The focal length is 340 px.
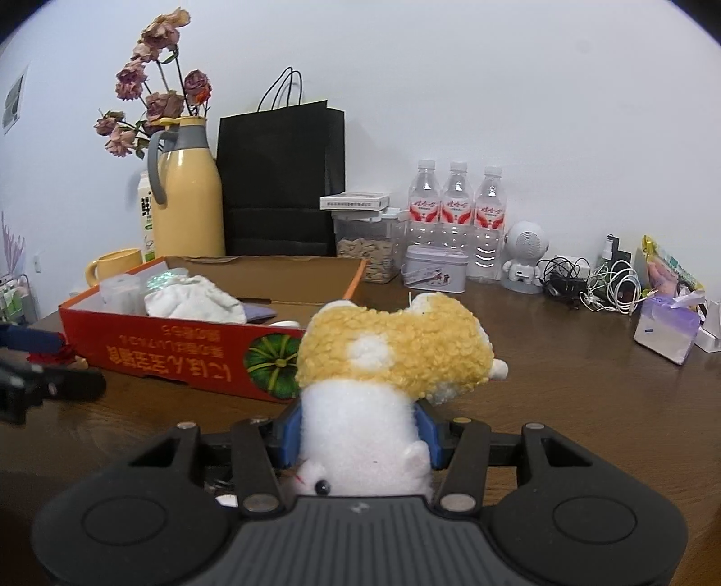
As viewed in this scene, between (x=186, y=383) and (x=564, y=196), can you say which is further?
(x=564, y=196)

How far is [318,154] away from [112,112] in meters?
0.569

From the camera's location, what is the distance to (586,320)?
1.498ft

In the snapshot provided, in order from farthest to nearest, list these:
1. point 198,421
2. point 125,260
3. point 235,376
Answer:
point 125,260 → point 235,376 → point 198,421

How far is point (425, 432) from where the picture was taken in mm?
109

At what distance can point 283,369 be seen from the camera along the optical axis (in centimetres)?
24.7

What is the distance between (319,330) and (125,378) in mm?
261

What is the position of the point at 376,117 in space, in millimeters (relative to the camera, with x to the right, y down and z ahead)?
(29, -415, 579)

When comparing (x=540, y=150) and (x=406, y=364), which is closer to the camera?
(x=406, y=364)

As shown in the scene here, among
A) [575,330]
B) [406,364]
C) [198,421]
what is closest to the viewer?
[406,364]

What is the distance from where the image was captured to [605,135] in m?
0.466

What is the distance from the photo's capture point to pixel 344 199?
50.9 cm

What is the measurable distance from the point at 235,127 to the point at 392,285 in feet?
1.463

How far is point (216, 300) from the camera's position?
0.337 m

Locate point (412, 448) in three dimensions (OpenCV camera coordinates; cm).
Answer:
(1.7, 4.0, 10.4)

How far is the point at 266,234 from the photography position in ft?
1.995

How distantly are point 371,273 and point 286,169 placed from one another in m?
0.250

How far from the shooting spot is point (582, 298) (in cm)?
52.7

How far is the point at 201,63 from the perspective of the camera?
0.581 m

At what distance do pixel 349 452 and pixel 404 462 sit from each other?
0.060ft

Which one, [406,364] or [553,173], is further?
[553,173]

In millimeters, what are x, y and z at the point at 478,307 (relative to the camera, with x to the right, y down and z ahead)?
(179, -27, 493)

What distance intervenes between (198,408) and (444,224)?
51.1cm
